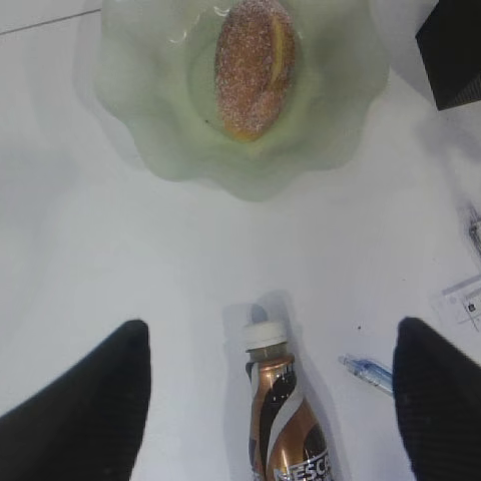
How much further along its pointing direction must the tool tip go to reach the level of the plate at (183, 140) (centimeters)? Roughly is fine.

roughly 30 cm

Please say if the plate at (183, 140) is on the left or right of the tool.

left

